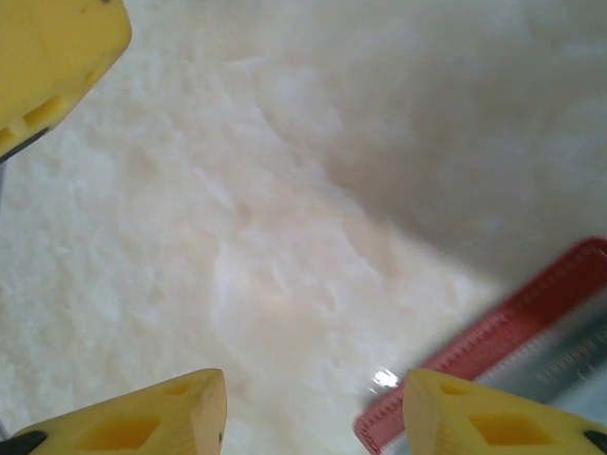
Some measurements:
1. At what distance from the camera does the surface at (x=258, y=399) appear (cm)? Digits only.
18.3
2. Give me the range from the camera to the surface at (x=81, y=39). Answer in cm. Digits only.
9.3
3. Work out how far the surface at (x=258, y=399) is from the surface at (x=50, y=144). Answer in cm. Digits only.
22.9
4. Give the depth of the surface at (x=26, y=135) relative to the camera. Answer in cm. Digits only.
10.2
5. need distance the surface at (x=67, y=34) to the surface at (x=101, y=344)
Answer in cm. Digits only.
21.4
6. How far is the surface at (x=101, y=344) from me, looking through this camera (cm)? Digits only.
25.5
